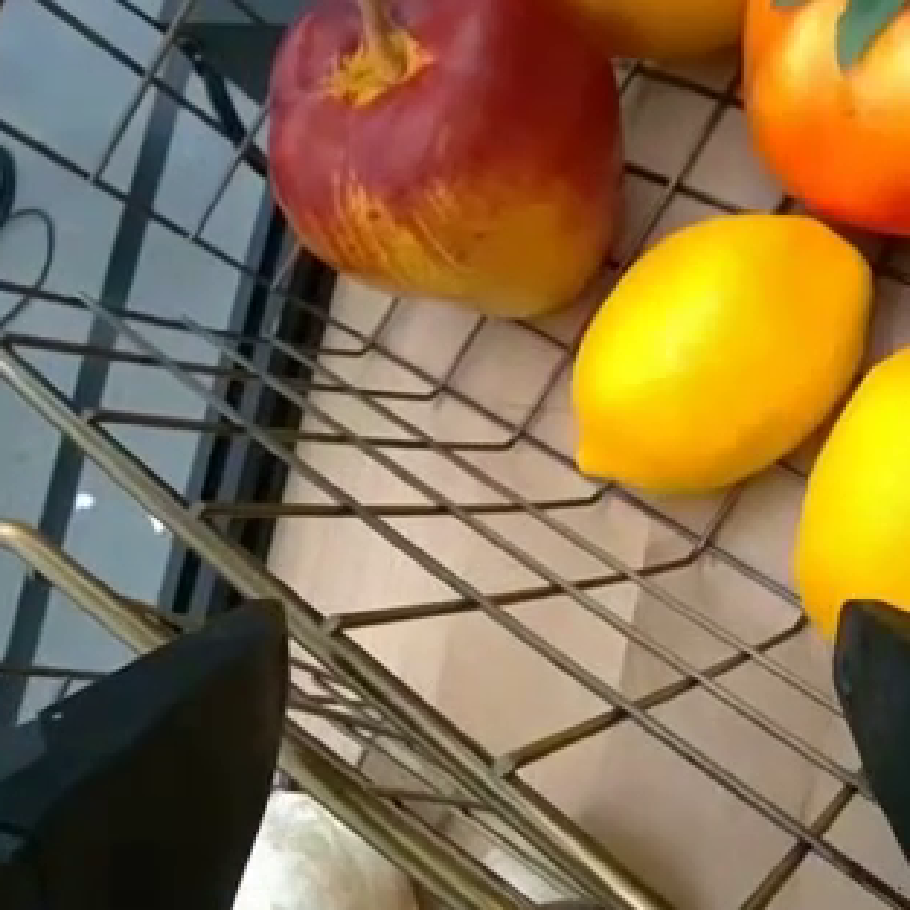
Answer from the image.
<question>How wide is the lemon at [728, 327] where the fingers would close on it?</question>
<answer>5.7cm</answer>
